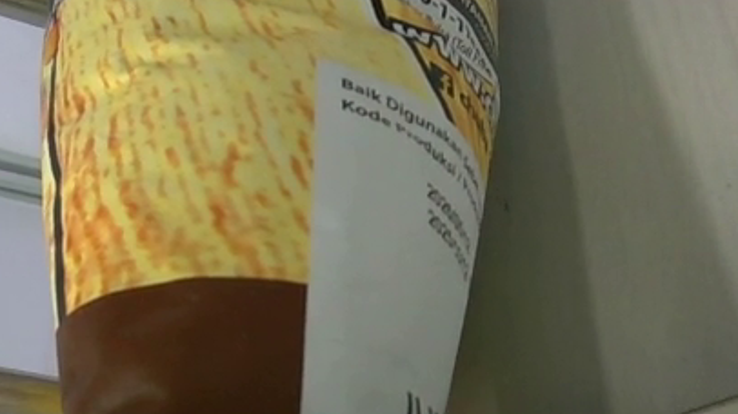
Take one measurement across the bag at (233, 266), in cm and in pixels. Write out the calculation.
Physical span ≈ 5.2 cm
Edge pixels: (51, 266), (471, 266)
Span in the image = 471 - 51 = 420 px
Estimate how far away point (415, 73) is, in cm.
8.7
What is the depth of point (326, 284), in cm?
7.5
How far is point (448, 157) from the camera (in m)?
0.087
